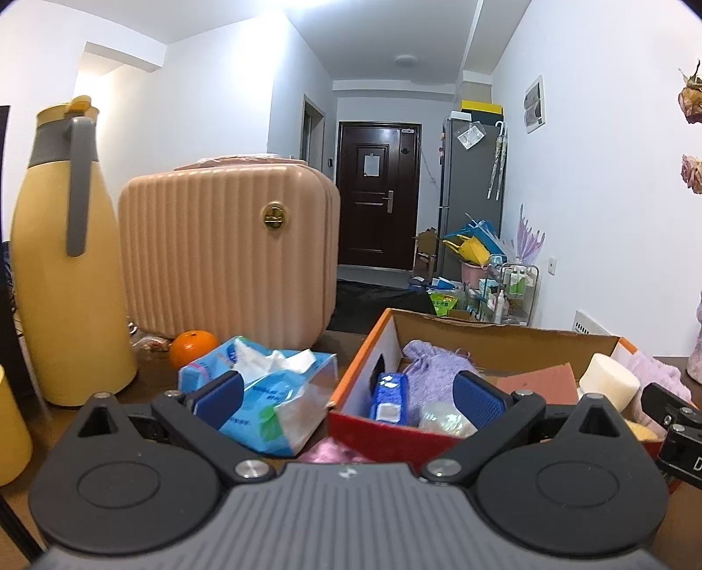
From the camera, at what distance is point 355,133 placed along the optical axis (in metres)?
4.396

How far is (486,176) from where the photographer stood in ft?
8.615

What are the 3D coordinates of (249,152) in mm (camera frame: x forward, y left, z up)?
(2470, 826, 1168)

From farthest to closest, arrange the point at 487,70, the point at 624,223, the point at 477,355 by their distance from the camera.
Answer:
the point at 487,70 → the point at 624,223 → the point at 477,355

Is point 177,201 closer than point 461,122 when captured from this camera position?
Yes

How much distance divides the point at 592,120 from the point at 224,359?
5.396ft

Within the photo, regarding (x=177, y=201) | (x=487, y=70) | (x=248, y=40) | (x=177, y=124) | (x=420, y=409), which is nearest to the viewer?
(x=420, y=409)

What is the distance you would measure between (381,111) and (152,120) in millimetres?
3081

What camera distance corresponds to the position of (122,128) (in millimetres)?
2611

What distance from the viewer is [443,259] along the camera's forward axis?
290.3cm

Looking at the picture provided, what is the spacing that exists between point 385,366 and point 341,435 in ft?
0.483

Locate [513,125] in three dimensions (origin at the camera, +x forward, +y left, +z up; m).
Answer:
(2.221, -1.363, 1.387)

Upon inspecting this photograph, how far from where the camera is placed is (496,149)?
8.286 ft

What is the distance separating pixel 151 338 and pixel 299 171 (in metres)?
0.305

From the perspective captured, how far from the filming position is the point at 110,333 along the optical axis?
10.84 inches

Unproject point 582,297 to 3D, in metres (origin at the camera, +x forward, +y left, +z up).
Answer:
(1.202, -1.044, -0.024)

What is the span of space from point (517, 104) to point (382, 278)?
9.440 ft

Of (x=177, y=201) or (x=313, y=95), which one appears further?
(x=313, y=95)

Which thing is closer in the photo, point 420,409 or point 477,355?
point 420,409

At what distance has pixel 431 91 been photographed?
376.8 cm

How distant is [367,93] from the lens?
159.31 inches

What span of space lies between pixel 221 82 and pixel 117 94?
1570 millimetres

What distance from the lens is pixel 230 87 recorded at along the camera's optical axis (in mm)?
2346
